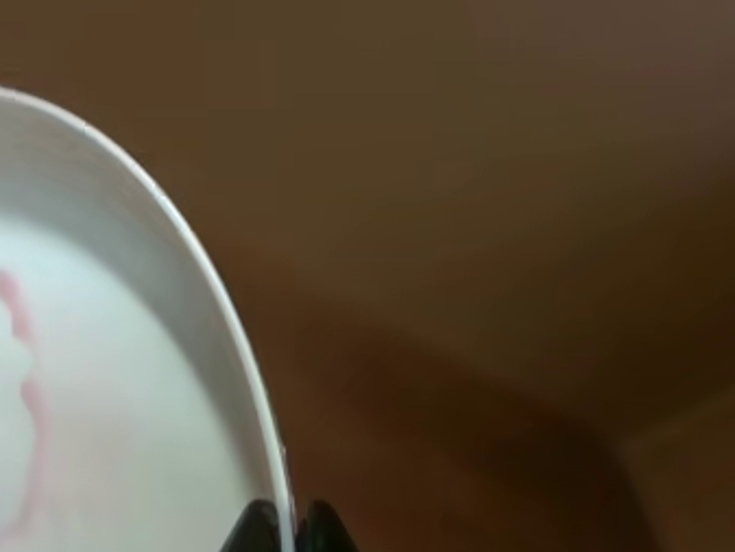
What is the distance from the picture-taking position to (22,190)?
121 mm

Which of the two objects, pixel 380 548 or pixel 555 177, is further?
pixel 555 177

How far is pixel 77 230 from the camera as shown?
123 mm

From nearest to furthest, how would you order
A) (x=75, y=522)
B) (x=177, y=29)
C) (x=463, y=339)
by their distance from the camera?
(x=75, y=522), (x=177, y=29), (x=463, y=339)

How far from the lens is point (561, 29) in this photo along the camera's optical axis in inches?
21.48

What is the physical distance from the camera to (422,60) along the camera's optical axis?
1.780 ft

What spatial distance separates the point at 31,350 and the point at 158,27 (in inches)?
16.67

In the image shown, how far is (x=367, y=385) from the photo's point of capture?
0.665m

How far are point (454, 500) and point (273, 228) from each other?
29.2cm

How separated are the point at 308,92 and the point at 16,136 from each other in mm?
444

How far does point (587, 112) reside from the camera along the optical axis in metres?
0.601

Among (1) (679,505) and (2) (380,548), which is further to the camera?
(1) (679,505)

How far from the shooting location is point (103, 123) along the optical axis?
531 millimetres

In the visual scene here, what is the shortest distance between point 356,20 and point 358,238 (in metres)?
0.206

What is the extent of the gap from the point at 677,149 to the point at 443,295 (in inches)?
9.62

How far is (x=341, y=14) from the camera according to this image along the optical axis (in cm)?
50.6

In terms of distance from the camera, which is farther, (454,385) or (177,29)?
(454,385)

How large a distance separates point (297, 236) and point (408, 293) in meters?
0.137

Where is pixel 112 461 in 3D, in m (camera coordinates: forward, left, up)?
(0.116, 0.043, -0.031)

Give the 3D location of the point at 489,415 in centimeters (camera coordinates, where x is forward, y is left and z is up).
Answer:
(79.3, -13.0, -15.2)

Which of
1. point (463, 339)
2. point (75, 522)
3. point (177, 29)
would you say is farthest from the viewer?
point (463, 339)

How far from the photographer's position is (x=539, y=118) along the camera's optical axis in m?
0.597

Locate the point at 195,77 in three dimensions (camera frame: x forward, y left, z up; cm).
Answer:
(51.9, 13.0, 14.9)
